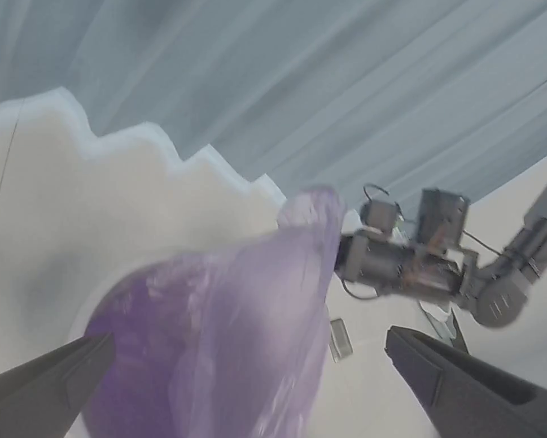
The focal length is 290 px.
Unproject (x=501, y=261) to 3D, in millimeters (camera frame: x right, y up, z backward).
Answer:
(230, -47, -255)

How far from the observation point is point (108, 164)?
515mm

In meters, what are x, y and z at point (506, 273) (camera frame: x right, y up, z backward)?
(0.225, -0.057, -0.241)

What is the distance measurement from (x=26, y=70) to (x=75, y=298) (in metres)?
0.374

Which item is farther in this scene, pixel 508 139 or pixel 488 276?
pixel 508 139

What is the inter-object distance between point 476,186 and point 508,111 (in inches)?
27.20

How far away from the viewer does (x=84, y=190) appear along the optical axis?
45.4 cm

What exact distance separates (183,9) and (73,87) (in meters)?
0.290

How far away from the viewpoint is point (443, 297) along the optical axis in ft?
0.917

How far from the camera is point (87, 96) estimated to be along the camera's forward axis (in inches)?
17.50

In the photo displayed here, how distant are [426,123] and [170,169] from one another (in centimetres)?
74.5

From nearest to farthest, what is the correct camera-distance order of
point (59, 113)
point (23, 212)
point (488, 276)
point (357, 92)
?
point (488, 276) < point (23, 212) < point (59, 113) < point (357, 92)

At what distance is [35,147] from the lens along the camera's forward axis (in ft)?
1.313

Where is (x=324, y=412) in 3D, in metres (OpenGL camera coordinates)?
(0.133, -0.480, -0.657)

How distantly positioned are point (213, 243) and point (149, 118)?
12.35 inches

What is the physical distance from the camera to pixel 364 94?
60.0 cm

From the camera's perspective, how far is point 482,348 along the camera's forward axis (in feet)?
5.397

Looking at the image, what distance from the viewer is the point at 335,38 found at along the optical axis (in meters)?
0.515

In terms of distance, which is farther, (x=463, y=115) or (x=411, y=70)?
(x=463, y=115)

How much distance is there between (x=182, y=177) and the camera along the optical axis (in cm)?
66.3

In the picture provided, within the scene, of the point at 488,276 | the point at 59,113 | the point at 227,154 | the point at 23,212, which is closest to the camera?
the point at 488,276

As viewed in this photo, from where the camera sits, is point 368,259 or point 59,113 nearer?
point 368,259

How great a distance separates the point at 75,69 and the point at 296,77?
439mm
